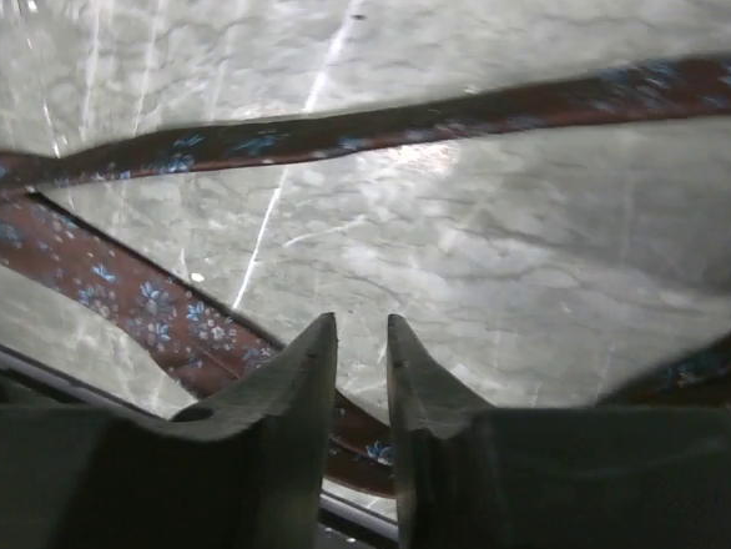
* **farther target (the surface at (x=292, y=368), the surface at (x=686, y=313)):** The surface at (x=686, y=313).
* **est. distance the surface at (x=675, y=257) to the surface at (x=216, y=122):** 18.4 centimeters.
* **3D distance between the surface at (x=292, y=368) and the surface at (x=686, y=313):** 14.4 centimeters.
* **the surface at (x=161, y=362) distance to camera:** 27.7 centimeters.
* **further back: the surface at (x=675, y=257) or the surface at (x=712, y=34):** The surface at (x=675, y=257).
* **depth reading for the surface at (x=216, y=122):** 20.9 centimeters.
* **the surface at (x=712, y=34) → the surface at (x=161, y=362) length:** 28.0 centimeters.
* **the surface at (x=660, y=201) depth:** 15.4 centimeters.
